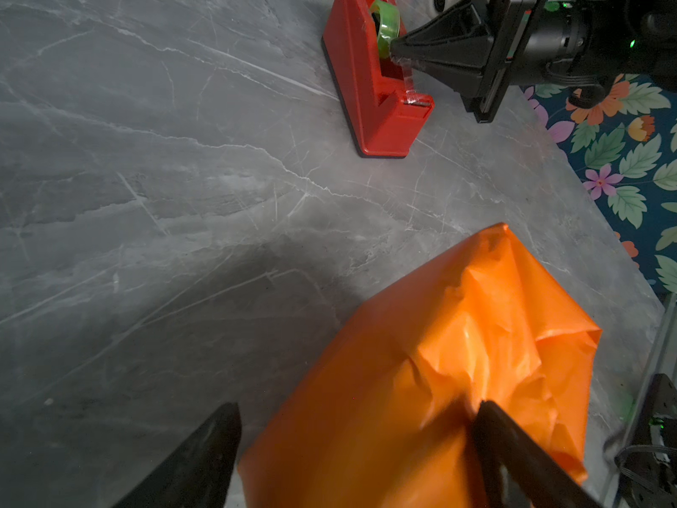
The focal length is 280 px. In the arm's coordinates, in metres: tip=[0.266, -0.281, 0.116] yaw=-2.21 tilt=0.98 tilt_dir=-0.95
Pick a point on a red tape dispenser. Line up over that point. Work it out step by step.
Red tape dispenser: pixel (386, 110)
Spot straight below the gripper: (363, 415)
Offset right in the picture ≈ 0.045 m
Offset up in the picture ≈ 0.215 m
Picture right, in the arm's axes = (cos(yaw), sin(yaw)) = (cos(-2.21), sin(-2.21)) = (-0.597, -0.803)
Picture up, in the arm's axes = (-sin(yaw), cos(yaw)) = (0.803, -0.597)
Move = offset right × picture right + offset up × picture up = 0.045 × (-0.597, -0.803) + 0.215 × (0.803, -0.597) = (0.146, -0.164) m
New position = tip + move = (0.266, -0.281) + (0.146, -0.164) = (0.412, -0.445) m
Distance to move = √(0.146² + (-0.164)²) = 0.220 m
Already lined up (within 0.02 m)? 0.220 ≥ 0.02, so no
